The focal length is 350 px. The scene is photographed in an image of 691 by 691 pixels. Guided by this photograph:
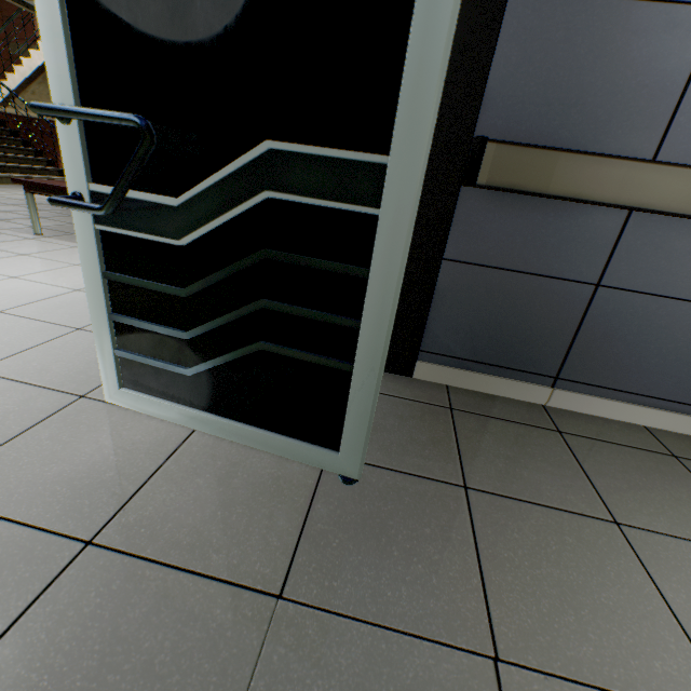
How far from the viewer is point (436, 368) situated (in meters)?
1.85

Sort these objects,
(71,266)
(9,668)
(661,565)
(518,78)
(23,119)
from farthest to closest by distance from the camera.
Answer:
(23,119) → (71,266) → (518,78) → (661,565) → (9,668)

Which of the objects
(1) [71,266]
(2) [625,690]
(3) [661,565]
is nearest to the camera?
(2) [625,690]

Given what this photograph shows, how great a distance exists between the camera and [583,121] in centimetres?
136

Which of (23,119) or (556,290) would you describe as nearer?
(556,290)

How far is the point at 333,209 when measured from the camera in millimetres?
873

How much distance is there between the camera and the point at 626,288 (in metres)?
1.56

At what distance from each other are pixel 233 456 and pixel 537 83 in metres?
1.80

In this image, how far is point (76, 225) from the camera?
1071 millimetres

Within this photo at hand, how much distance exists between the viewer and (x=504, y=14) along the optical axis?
1.28 m

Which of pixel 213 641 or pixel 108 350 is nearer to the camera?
pixel 213 641

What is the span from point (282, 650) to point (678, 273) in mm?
2002

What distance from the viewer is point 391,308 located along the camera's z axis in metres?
0.91

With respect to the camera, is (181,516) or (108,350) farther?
(108,350)

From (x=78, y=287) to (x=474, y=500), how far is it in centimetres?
279

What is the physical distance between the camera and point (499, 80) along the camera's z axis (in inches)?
53.3

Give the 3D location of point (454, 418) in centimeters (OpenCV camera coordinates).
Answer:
(50, 34, 159)

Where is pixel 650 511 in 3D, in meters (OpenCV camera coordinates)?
(1.09, 0.59, 1.23)

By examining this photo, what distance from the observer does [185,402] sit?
1.26m

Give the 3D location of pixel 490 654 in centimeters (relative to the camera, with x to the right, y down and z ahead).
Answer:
(32, 69, 77)

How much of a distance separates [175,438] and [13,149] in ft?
35.0

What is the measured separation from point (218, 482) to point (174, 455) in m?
0.20

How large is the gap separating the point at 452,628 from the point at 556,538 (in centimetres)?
49
